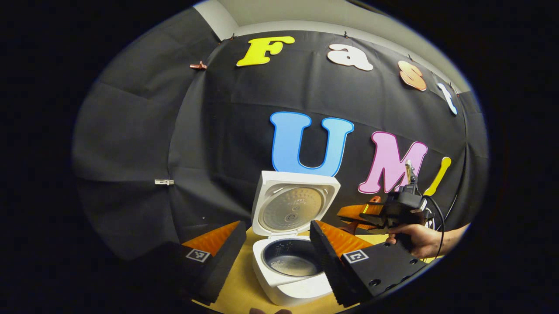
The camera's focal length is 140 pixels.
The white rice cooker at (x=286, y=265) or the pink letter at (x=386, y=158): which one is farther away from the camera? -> the pink letter
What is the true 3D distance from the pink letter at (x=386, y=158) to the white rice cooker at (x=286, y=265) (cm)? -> about 61.9 centimetres
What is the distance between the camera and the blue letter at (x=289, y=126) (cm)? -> about 54.4 centimetres
